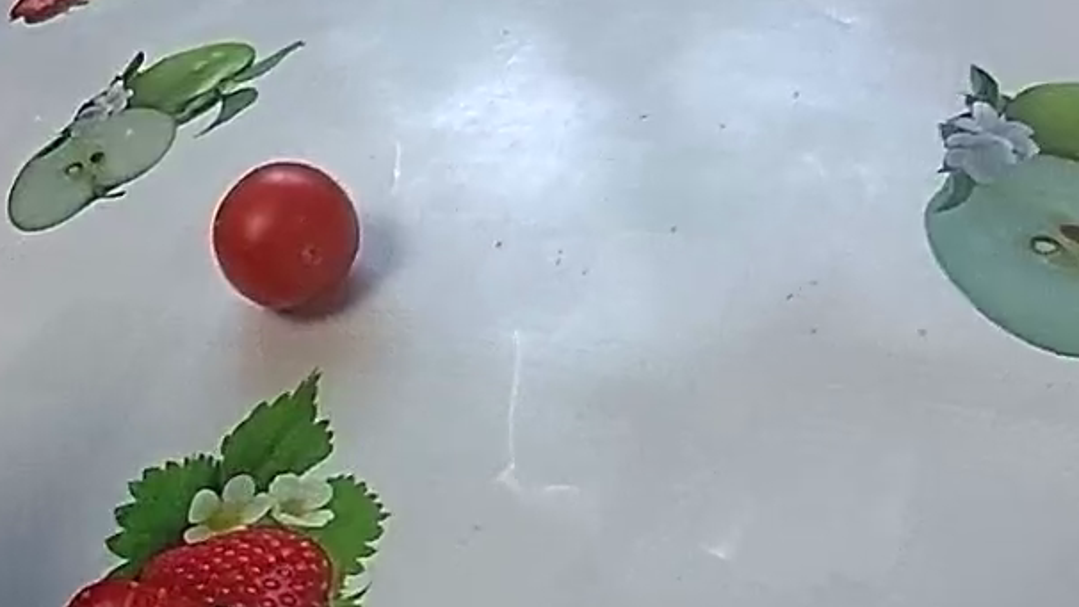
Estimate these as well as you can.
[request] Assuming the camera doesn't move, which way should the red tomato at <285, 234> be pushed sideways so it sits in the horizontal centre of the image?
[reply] Right.
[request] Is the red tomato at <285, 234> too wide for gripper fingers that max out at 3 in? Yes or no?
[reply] No.
